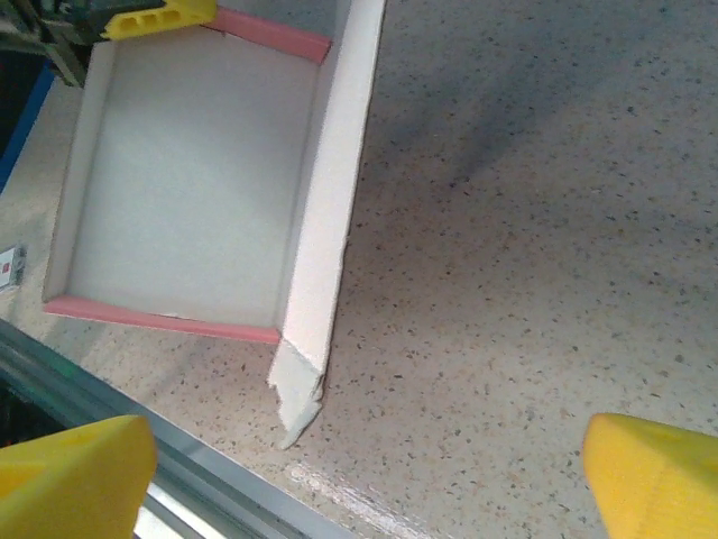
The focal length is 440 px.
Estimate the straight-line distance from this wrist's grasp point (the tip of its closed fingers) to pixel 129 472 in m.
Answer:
0.047

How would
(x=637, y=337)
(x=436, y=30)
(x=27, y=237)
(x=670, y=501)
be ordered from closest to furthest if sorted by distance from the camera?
(x=670, y=501) < (x=637, y=337) < (x=436, y=30) < (x=27, y=237)

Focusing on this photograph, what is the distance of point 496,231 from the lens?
272 mm

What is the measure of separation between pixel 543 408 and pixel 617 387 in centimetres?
3.8

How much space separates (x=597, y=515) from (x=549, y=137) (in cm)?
21.2

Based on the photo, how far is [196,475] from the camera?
327mm

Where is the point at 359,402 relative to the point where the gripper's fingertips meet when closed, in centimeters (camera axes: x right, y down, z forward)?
(-0.2, 4.8, 18.9)

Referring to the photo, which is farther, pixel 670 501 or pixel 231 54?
pixel 231 54

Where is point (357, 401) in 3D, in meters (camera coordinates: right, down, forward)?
(-0.002, 0.082, 0.283)

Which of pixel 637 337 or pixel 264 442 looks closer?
pixel 637 337

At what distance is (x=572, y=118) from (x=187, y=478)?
0.368 metres

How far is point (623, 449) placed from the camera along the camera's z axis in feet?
0.262

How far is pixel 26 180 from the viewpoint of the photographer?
566mm

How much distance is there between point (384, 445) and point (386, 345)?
0.200 ft

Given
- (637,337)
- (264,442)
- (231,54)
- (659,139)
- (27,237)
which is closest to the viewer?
(637,337)

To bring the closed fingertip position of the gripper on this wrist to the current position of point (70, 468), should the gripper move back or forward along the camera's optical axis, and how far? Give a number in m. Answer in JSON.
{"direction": "back", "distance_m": 0.024}

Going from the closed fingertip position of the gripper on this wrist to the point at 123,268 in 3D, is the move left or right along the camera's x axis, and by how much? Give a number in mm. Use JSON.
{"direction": "left", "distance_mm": 141}

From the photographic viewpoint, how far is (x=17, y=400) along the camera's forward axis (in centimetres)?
43.1

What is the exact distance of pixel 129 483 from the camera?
85 millimetres

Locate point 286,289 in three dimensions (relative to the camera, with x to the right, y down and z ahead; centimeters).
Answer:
(-4.9, 1.0, 29.1)

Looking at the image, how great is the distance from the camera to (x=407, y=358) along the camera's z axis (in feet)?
0.905

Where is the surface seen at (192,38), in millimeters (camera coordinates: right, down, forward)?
(-106, -148, 275)

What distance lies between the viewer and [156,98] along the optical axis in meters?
0.270

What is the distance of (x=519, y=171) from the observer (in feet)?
0.905

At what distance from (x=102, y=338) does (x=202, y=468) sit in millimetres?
175

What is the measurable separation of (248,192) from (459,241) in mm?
141

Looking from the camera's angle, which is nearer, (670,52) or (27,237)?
(670,52)
